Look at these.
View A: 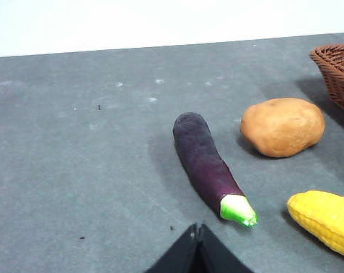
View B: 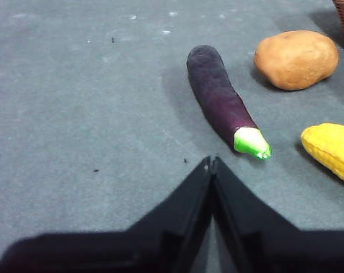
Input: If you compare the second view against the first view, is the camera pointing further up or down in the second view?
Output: Down
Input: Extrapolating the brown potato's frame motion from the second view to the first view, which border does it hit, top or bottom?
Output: Bottom
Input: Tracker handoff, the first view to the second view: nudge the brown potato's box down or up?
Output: Up
